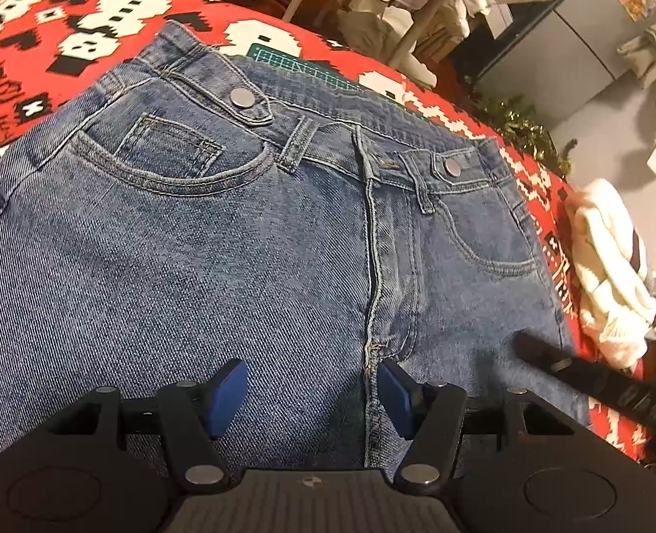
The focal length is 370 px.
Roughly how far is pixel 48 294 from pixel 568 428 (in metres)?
0.196

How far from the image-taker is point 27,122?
15.8 centimetres

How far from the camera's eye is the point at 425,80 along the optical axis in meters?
1.287

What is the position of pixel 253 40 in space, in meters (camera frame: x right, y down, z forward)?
(-0.062, -0.199, 0.271)

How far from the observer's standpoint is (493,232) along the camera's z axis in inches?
11.03

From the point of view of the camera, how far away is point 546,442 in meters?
0.061

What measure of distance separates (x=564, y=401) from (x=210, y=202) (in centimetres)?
31.8

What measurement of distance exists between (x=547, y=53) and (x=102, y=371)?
71.24 inches

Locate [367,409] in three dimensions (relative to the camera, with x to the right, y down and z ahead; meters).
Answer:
(0.020, 0.072, 0.174)

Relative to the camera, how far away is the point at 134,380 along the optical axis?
5.30 inches

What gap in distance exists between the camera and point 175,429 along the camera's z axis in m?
0.075

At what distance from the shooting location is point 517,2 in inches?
26.92

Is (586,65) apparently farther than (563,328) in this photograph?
Yes

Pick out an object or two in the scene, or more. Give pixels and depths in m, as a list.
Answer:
- crumpled white sweater (609, 264): 0.311 m
- green cutting mat (294, 62): 0.274 m

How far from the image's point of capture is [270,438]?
15.0cm

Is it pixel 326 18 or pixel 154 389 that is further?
pixel 326 18

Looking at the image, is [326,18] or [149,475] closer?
[149,475]

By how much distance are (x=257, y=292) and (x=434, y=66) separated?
1.685 metres
